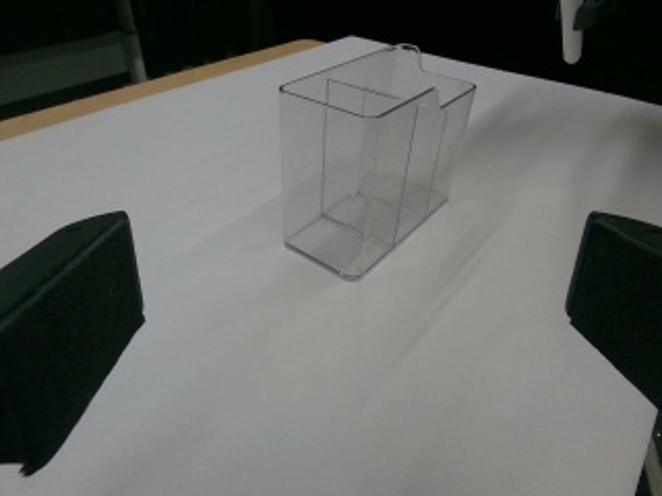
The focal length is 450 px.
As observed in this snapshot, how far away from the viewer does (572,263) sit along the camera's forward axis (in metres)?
0.29

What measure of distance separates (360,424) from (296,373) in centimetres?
4.0

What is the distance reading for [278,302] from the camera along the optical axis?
25.4cm

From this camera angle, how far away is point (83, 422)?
0.19 metres

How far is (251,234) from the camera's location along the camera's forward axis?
0.30m

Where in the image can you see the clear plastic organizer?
[369,156]

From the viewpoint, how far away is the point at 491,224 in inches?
12.76

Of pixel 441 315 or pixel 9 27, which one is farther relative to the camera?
pixel 9 27

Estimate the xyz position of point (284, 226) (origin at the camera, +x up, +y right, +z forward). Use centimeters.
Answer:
(1.4, -3.0, 28.5)

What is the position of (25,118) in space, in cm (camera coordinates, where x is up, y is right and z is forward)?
(14.3, -33.7, 48.4)

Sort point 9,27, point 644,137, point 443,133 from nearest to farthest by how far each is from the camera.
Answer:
point 443,133 < point 644,137 < point 9,27

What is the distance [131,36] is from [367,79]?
6.127 feet

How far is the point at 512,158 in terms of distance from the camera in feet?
1.34

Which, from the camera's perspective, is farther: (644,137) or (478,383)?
(644,137)

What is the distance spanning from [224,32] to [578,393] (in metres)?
2.26

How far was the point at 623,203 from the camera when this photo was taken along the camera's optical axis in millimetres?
351

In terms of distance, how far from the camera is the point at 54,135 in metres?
0.41

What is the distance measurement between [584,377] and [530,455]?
0.06m
